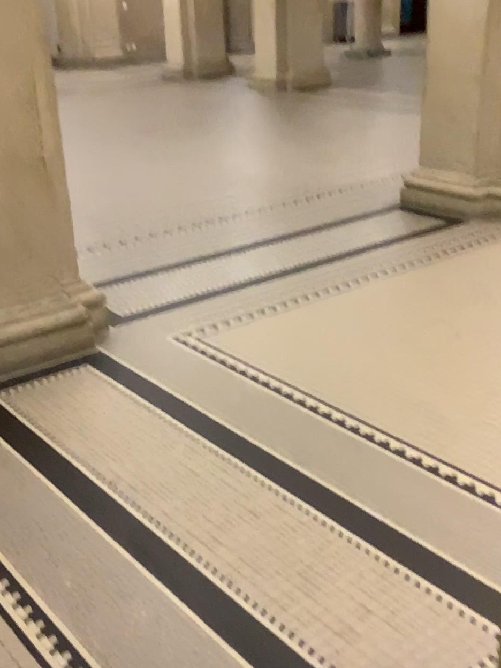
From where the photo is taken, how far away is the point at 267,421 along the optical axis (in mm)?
3425

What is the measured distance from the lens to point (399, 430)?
10.9ft

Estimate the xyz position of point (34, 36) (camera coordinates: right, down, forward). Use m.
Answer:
(-0.95, -1.31, 3.77)

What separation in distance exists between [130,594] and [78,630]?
0.20 m

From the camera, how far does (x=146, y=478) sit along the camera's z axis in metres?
3.06

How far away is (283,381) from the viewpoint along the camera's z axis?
12.3 ft

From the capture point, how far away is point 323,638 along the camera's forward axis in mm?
2276

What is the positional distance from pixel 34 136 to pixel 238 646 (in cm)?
252

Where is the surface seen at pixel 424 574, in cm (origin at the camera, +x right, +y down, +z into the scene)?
(52, 72, 252)

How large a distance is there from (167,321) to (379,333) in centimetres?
111

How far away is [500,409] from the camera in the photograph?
3459 mm

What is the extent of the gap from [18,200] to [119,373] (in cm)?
90

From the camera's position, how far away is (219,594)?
2.46 metres

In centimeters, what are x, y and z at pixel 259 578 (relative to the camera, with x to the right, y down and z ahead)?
(3, 73, 252)

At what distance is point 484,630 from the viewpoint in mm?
2299

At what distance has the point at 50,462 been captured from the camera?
3.17m
